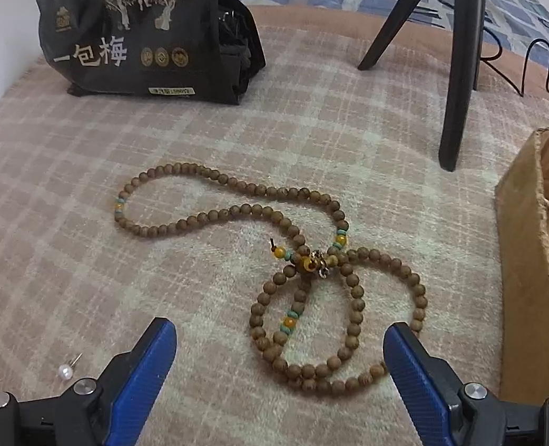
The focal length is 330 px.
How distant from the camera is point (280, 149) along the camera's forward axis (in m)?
0.219

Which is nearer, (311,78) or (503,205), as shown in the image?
(503,205)

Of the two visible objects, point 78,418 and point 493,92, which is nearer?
point 78,418

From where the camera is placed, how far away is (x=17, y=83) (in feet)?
1.177

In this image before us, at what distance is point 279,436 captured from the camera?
0.124 m

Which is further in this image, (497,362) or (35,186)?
(35,186)

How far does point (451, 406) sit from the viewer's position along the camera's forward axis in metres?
0.059

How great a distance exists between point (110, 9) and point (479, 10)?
0.941 ft

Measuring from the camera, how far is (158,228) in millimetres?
187

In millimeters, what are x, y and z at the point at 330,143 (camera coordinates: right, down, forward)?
(39, -56, 219)

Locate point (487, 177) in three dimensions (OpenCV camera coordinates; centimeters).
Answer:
(15.4, -3.4, 19.7)

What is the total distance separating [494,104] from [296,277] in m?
0.256

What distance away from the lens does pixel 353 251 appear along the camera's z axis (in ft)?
0.547

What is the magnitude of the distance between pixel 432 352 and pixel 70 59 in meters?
0.394

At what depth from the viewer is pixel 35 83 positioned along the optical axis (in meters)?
0.342

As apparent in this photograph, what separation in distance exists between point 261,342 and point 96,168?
0.186m

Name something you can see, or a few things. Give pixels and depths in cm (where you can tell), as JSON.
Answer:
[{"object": "cardboard box", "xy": [522, 237], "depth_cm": 12.6}, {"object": "black tripod", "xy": [458, 26], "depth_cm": 15.9}, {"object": "long brown bead necklace", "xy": [301, 290]}, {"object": "black snack bag", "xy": [137, 37], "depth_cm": 22.5}]

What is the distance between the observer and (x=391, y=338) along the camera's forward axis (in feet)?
0.318
